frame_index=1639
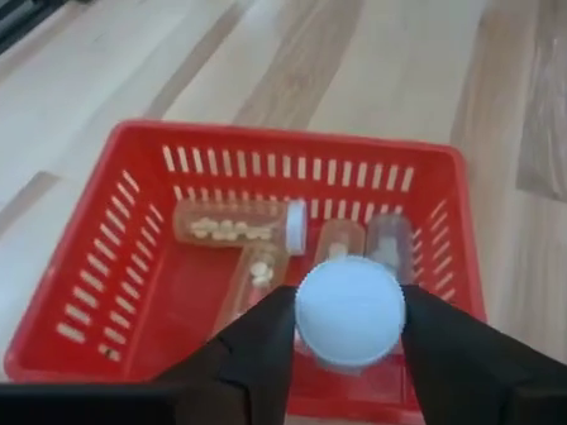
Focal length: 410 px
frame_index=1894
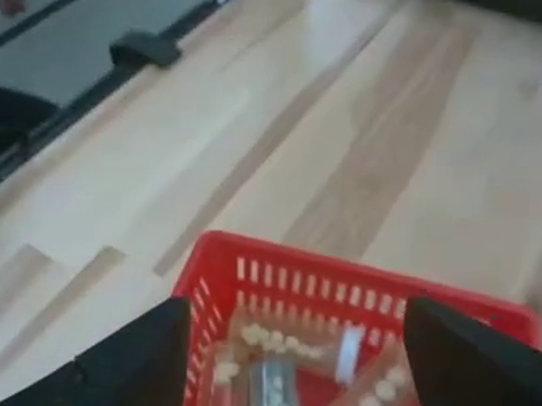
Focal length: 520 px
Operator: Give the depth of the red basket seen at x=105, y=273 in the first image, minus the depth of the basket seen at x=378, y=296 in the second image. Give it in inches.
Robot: -2.7 in
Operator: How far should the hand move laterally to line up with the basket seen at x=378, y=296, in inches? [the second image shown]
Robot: Right: 1.9 in
